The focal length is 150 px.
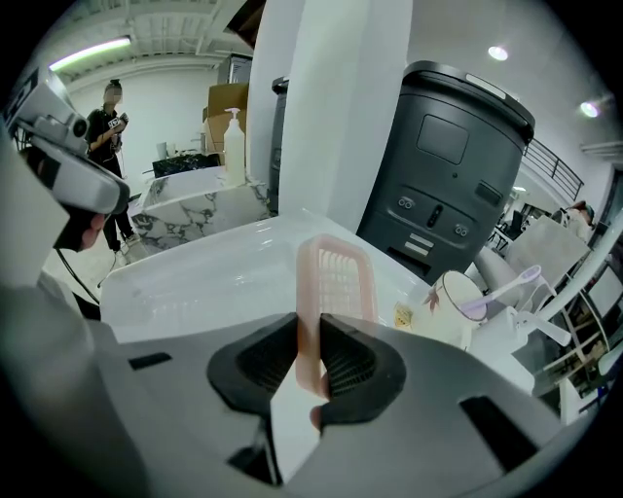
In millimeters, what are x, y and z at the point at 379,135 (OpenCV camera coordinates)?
(187, -301, 329)

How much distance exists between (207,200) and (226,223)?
109 millimetres

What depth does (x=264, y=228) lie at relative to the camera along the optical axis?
0.307 metres

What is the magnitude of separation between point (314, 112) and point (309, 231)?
0.914 feet

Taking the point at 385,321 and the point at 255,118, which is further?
the point at 255,118

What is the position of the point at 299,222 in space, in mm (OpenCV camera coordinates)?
(-29, -54, 350)

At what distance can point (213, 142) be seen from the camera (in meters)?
0.898

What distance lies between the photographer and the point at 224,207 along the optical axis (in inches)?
17.84

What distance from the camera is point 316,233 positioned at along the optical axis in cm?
32.8

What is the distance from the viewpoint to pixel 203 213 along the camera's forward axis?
410mm

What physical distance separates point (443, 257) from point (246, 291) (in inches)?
26.45

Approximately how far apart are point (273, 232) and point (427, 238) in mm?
548

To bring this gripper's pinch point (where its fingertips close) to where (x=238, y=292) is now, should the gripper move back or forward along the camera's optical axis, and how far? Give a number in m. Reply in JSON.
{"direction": "forward", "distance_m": 0.114}

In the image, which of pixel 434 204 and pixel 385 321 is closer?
pixel 385 321

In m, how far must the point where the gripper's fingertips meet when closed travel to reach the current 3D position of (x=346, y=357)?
0.045

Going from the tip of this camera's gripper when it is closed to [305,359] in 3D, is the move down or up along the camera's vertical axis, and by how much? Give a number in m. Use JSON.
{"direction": "down", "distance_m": 0.038}

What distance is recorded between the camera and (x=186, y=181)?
57.1cm

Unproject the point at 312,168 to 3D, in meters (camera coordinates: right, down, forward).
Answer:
(0.004, -0.186, 0.336)

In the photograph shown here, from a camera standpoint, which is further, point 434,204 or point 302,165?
point 434,204

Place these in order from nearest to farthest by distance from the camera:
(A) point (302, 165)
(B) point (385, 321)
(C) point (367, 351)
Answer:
(C) point (367, 351) < (B) point (385, 321) < (A) point (302, 165)

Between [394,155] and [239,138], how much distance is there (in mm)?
553

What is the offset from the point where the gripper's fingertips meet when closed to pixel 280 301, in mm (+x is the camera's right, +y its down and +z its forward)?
(-47, 48, 141)

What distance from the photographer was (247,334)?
0.228 ft

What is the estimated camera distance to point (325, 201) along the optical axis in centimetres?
34.8

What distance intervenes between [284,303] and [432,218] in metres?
0.553

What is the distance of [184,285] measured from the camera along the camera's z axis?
0.586ft

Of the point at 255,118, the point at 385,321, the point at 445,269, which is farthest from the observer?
the point at 255,118
